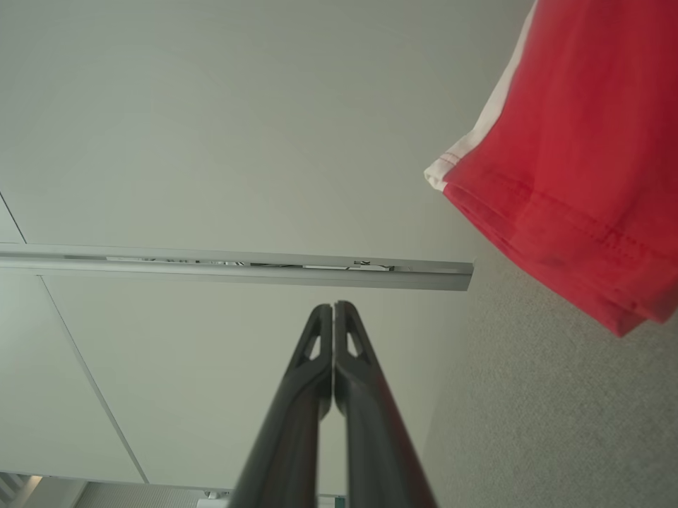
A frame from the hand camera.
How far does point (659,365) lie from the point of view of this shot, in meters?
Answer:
0.164 meters.
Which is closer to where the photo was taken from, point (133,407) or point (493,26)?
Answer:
Going with point (493,26).
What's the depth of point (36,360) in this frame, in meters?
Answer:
0.967 meters or so.
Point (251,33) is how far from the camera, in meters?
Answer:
Maybe 0.572 meters.
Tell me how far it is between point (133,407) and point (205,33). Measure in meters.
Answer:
I'd say 1.059 meters.
